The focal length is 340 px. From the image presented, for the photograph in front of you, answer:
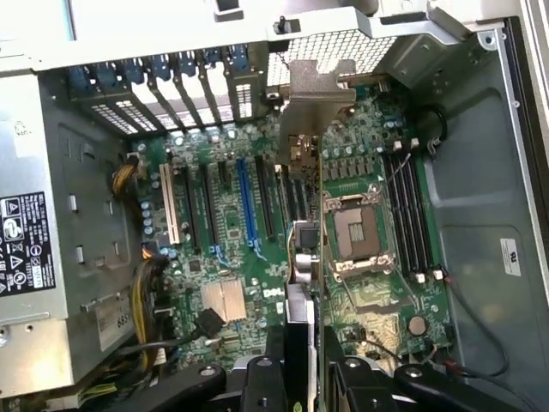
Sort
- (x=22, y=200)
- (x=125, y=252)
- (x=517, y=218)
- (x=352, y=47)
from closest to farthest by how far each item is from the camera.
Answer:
(x=22, y=200), (x=517, y=218), (x=352, y=47), (x=125, y=252)

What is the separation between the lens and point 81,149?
0.897ft

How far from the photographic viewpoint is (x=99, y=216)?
11.27 inches

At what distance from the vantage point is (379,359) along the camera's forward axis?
0.370 m

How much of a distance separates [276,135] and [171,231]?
0.155m

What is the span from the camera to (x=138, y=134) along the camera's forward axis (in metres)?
0.365

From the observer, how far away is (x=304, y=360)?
11.6 centimetres

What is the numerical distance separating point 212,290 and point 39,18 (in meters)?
0.351

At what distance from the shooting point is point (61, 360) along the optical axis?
0.710 ft

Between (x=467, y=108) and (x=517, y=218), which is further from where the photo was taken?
(x=467, y=108)

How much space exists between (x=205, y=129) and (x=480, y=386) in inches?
15.67

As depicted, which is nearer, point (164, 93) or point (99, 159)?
point (164, 93)

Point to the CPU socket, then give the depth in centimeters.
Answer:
(356, 236), 37.7 centimeters

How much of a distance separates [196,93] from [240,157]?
98 millimetres

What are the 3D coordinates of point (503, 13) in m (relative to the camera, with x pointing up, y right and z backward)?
(0.141, 0.165, -0.240)

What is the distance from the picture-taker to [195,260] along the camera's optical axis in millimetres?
366

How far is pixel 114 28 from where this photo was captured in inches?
15.65

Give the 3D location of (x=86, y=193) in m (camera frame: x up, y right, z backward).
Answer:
(0.013, -0.150, -0.269)
